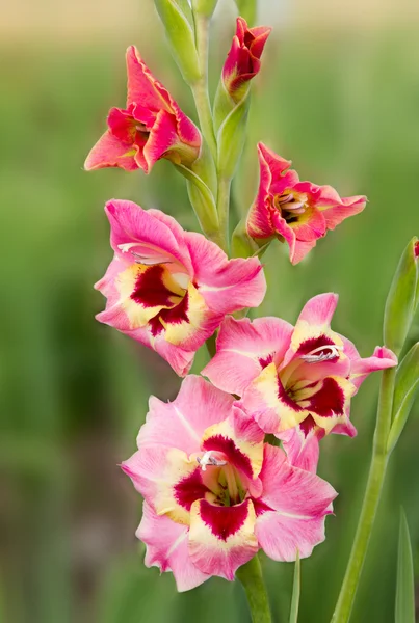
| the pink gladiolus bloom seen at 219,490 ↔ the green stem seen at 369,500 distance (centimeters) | 7.6 |
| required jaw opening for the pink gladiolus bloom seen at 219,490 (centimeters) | 8.8 |
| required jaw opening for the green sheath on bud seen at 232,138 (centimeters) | 1.2 |
